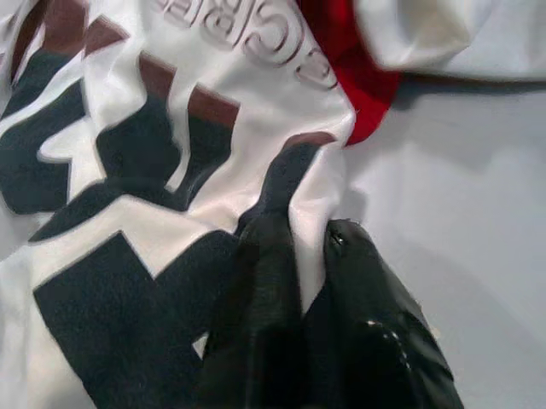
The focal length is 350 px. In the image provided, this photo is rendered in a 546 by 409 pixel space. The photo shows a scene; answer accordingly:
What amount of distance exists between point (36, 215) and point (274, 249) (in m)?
0.092

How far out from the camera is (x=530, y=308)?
10.6cm

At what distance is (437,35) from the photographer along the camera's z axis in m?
0.126

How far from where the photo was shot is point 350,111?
0.125m

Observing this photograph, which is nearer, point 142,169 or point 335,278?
point 335,278

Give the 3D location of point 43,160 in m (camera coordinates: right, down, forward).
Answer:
(-0.080, -0.015, 0.120)

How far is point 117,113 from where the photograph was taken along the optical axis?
0.119 metres

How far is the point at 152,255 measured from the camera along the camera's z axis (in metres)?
0.088

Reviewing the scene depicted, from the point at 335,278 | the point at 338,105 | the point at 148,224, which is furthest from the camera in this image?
the point at 338,105

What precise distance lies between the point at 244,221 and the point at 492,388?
8.3cm

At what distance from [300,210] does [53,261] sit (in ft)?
0.212

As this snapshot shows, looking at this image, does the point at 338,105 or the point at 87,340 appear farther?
the point at 338,105

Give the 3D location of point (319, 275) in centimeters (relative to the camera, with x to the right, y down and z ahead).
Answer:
(1.0, 1.6, 7.8)

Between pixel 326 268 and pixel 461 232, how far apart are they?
0.239 ft

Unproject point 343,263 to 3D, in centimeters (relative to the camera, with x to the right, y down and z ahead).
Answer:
(1.3, 1.2, 7.1)

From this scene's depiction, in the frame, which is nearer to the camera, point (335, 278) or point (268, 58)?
point (335, 278)

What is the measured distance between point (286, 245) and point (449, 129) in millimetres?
112

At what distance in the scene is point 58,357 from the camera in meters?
0.077

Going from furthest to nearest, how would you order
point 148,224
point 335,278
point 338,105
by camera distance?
point 338,105 → point 148,224 → point 335,278

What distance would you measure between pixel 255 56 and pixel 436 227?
0.286 feet

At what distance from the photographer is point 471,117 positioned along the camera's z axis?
15.0 cm

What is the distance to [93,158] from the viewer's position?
4.47 inches

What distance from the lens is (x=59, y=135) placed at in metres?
0.123
